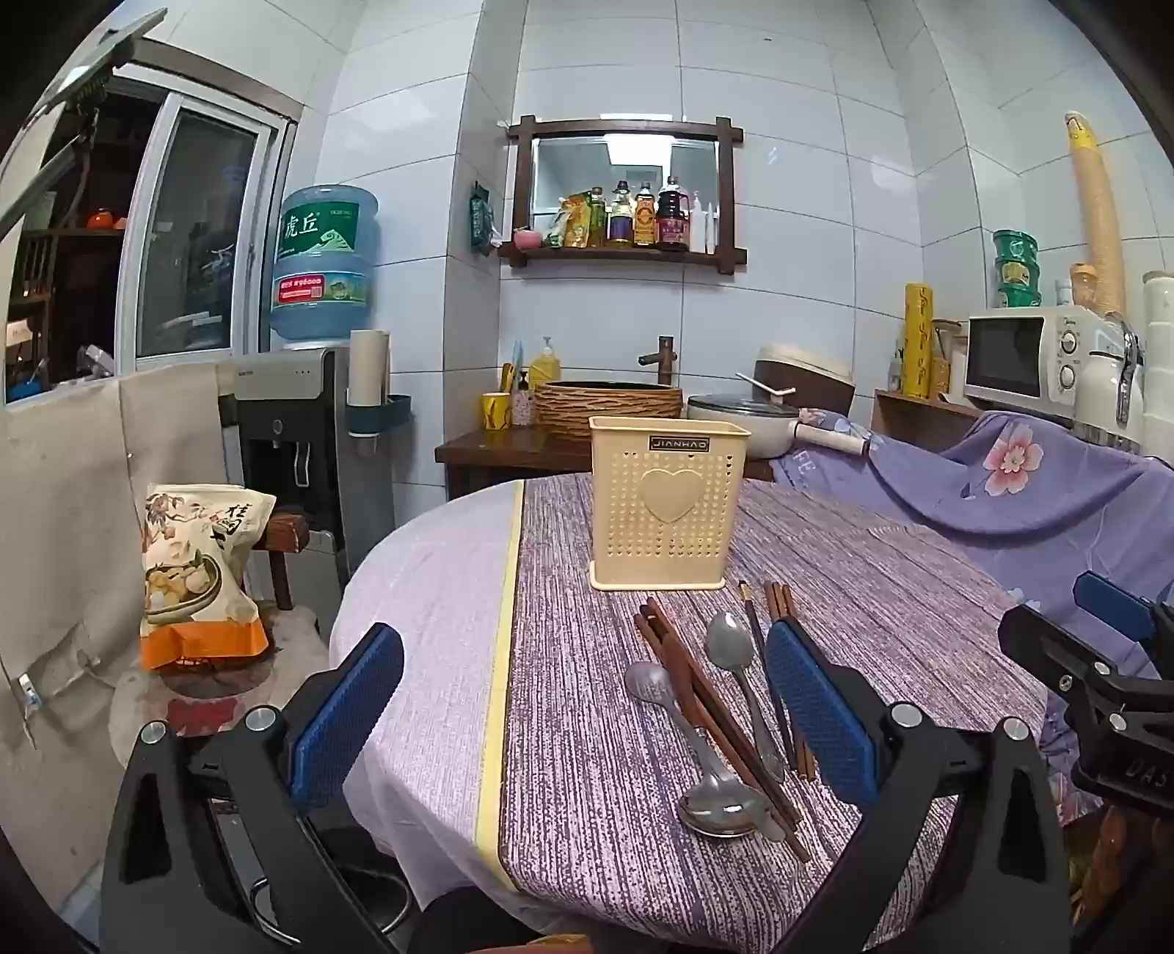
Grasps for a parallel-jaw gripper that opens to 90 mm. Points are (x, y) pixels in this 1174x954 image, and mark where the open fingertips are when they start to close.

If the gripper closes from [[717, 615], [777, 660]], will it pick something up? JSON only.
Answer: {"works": false, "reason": "slips"}

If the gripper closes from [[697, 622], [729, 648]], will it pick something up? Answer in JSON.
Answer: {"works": false, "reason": "finger_hits_object"}

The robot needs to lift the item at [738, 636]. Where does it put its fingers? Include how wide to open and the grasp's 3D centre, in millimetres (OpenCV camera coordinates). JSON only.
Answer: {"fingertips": [[697, 622], [761, 669]], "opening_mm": 75, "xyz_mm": [109, 117, 324]}

